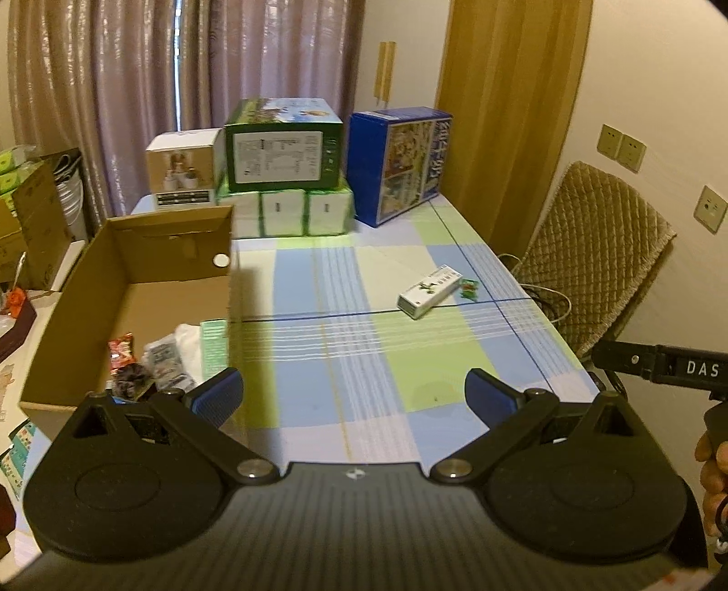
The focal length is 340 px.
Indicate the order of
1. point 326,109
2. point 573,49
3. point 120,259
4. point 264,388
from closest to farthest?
point 264,388, point 120,259, point 326,109, point 573,49

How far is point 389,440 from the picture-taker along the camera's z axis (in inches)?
13.87

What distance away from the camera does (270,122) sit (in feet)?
1.669

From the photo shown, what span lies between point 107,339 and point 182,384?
17.8 cm

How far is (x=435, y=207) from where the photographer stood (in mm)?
822

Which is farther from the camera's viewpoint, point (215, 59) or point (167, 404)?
point (215, 59)

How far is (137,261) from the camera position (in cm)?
47.1

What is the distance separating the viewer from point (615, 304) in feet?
2.357

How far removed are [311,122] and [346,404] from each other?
1.455ft

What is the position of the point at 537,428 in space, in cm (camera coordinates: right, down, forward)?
(4.6, 3.5, 7.2)

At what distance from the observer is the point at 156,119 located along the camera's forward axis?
124.7 centimetres

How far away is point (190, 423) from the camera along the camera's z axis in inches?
2.94

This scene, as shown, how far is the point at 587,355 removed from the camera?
0.808 meters

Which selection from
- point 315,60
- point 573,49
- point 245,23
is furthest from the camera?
point 315,60

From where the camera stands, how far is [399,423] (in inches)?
14.60

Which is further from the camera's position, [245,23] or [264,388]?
[245,23]

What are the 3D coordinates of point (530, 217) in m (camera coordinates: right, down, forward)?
(0.625, -0.255, 1.082)

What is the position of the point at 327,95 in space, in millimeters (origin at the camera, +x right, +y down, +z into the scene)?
(-131, -906, 1415)

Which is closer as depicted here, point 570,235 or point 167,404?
point 167,404

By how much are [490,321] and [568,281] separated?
1.889 feet

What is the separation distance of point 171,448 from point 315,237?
613mm

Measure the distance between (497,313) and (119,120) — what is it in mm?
1716

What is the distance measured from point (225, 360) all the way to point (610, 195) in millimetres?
993
